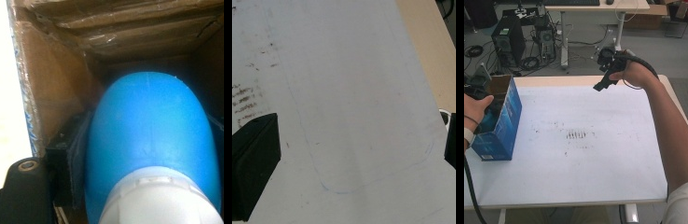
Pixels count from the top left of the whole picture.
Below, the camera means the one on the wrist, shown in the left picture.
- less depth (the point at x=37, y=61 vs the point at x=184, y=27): The point at x=37, y=61.
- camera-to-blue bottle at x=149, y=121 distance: 76 millimeters.
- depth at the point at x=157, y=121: 75 millimeters.
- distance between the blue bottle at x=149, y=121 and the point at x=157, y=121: 3 millimeters.
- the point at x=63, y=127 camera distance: 83 millimeters.
